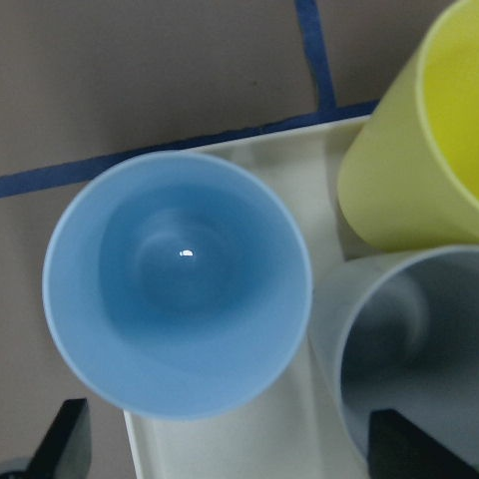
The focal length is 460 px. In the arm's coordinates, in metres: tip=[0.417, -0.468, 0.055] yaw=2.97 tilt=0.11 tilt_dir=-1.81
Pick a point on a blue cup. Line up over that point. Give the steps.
Blue cup: pixel (179, 283)
Where the gripper would land: (218, 365)
Gap right in the picture: about -0.018 m
Gap up in the picture: about 0.039 m
Picture right, in the arm's axes = (cos(yaw), sin(yaw)) = (cos(2.97), sin(2.97)) = (-0.985, 0.171)
Picture up, in the arm's axes = (-sin(yaw), cos(yaw)) = (-0.171, -0.985)
Move = gap right * picture right + gap up * picture up = -0.018 * (-0.985, 0.171) + 0.039 * (-0.171, -0.985) = (0.011, -0.041) m
New position = tip + move = (0.417, -0.468) + (0.011, -0.041) = (0.428, -0.509) m
Distance to move = sqrt(0.011^2 + (-0.041)^2) = 0.042 m
Already lined up (within 0.02 m)? 0.042 >= 0.02, so no
